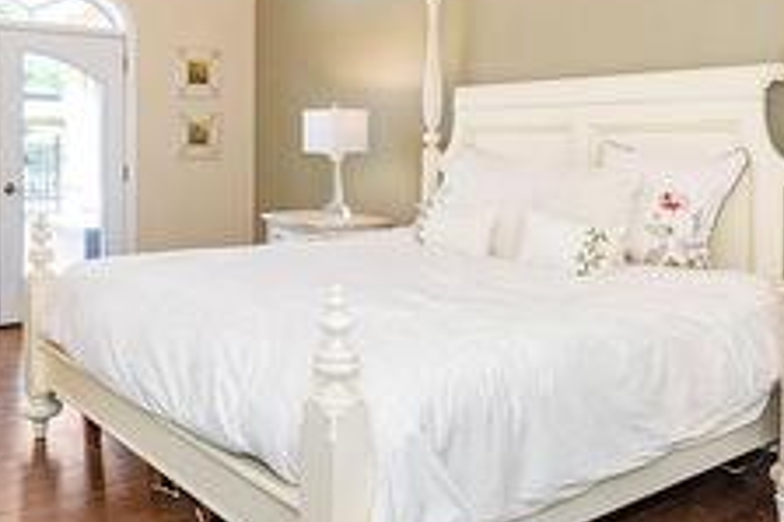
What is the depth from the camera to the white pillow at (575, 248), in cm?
293.6
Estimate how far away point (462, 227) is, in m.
3.392
